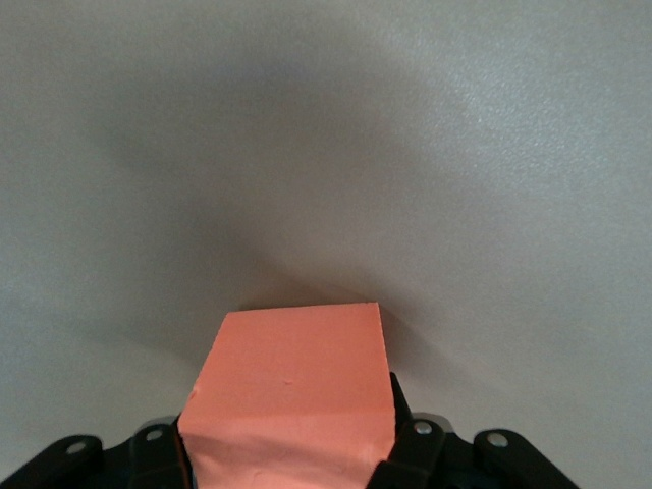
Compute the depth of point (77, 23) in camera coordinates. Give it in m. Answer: 0.132 meters
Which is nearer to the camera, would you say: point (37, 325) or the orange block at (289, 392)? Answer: the orange block at (289, 392)
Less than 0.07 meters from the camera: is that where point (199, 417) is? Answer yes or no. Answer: no
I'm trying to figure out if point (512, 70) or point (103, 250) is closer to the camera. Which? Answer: point (512, 70)
